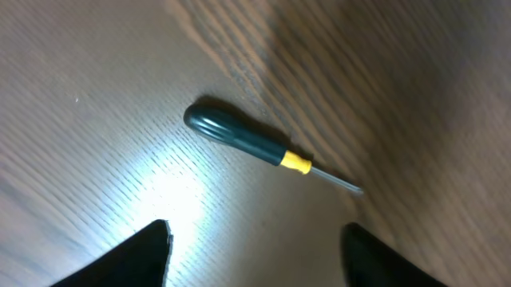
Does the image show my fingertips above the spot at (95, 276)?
Yes.
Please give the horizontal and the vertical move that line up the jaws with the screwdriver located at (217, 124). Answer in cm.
Move 2.7 centimeters to the left and 0.4 centimeters up.
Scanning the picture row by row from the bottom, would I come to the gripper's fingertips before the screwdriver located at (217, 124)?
Yes.
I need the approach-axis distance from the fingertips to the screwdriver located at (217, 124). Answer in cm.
Approx. 9.9 centimeters.
